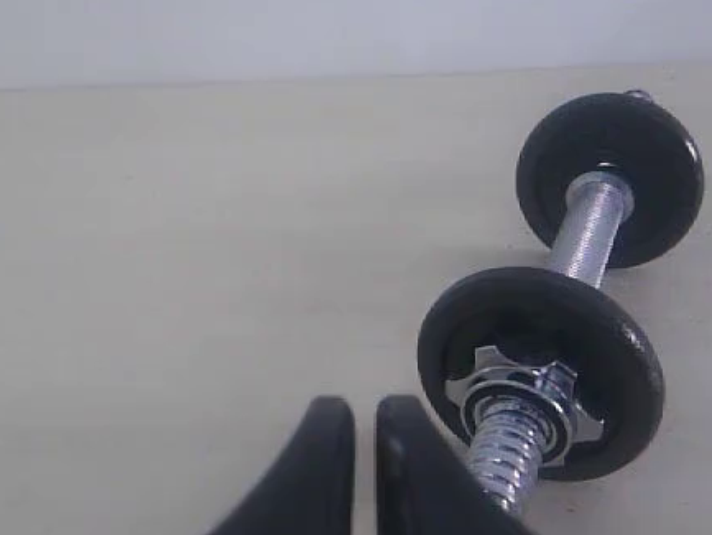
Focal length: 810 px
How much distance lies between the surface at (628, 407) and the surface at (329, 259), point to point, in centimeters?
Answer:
21.6
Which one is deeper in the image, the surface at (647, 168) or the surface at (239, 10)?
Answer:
surface at (239, 10)
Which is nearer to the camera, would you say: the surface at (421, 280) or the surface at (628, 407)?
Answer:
surface at (628, 407)
